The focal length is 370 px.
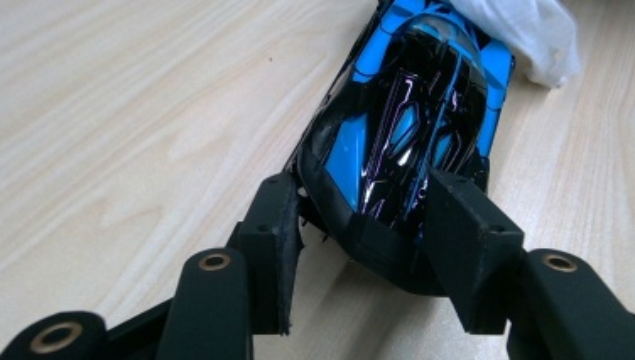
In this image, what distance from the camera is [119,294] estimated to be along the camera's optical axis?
0.129 m

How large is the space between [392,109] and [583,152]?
0.118 meters

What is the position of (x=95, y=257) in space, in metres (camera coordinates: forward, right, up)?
(0.137, -0.081, -0.028)

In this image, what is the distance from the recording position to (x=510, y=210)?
14.7 cm

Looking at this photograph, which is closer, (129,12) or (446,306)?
(446,306)

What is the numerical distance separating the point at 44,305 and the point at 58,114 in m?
0.091

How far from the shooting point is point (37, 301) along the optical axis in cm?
12.8

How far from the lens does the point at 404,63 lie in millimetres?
111

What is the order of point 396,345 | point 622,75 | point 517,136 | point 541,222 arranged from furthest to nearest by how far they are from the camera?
point 622,75, point 517,136, point 541,222, point 396,345

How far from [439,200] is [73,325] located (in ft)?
0.243

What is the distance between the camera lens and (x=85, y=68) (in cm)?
19.0

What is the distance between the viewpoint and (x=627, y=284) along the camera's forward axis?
13.0 centimetres

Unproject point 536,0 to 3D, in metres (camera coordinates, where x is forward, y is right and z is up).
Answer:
(0.151, 0.093, 0.076)

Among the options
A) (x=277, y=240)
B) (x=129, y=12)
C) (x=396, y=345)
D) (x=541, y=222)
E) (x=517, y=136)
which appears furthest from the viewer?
(x=129, y=12)

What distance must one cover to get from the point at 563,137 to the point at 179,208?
0.174m

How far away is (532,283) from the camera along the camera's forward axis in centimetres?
6.2

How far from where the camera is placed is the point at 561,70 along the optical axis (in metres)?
0.167

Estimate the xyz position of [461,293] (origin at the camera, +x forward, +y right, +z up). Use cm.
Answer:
(7.6, 3.0, -2.4)

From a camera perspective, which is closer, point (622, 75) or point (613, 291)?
point (613, 291)

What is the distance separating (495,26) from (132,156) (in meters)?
0.164

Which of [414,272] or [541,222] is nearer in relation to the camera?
[414,272]

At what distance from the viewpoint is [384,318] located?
12.5cm

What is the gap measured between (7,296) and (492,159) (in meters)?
0.193
